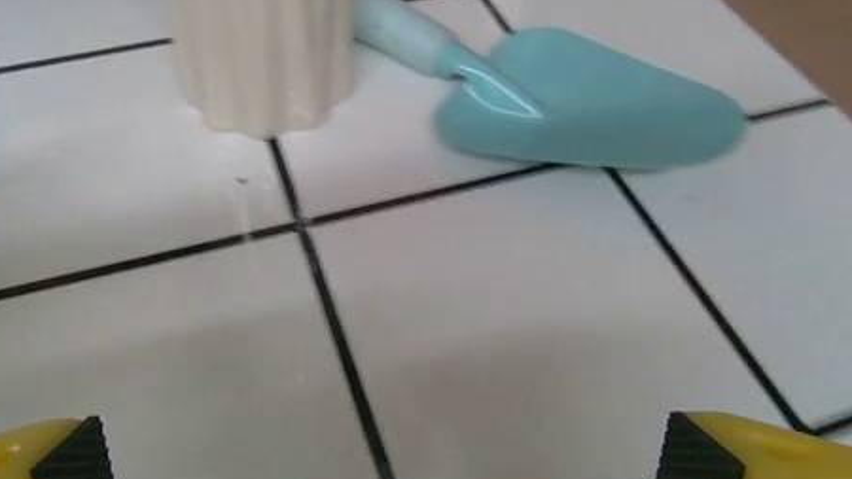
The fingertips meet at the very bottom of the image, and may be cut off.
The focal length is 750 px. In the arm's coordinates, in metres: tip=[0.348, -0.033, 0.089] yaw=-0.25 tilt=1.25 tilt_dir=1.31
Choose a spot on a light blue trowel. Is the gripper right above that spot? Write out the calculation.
Light blue trowel: pixel (578, 93)
Going straight down, the gripper lands: below the picture
Gap right in the picture ≈ 0.069 m
Gap up in the picture ≈ 0.156 m
Picture right, in the arm's axes = (cos(yaw), sin(yaw)) = (cos(-0.25), sin(-0.25)) = (0.969, -0.247)
Picture up, in the arm's axes = (-sin(yaw), cos(yaw)) = (0.247, 0.969)
Move = gap right × picture right + gap up × picture up = 0.069 × (0.969, -0.247) + 0.156 × (0.247, 0.969) = (0.105, 0.134) m
Goal = tip + move = (0.348, -0.033) + (0.105, 0.134) = (0.453, 0.101) m
Distance to move = √(0.105² + 0.134²) = 0.170 m
Lined up (within 0.02 m)? 0.170 ≥ 0.02, so no
